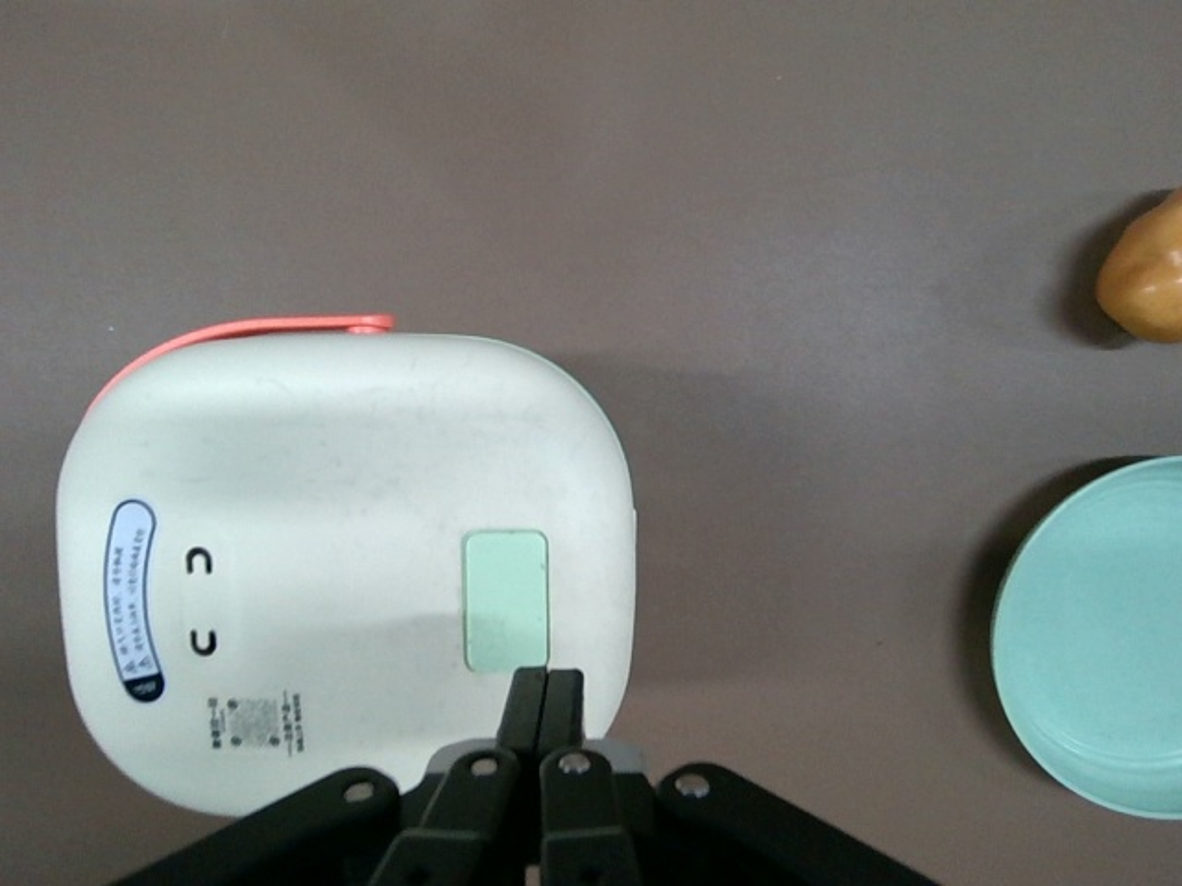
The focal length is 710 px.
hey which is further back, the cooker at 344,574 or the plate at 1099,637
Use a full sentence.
Of the cooker at 344,574 and the plate at 1099,637, the one with the larger depth is the plate.

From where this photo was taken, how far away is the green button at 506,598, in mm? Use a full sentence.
The green button at 506,598 has a depth from the camera of 217 mm.

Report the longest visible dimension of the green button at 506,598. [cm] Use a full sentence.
The object referred to as the green button at 506,598 is roughly 4.5 cm long.

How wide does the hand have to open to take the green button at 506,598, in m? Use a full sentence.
A grasp on the green button at 506,598 requires a jaw opening of about 0.026 m.

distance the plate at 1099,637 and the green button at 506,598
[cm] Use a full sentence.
The estimated distance from the green button at 506,598 to the plate at 1099,637 is 35.7 cm.

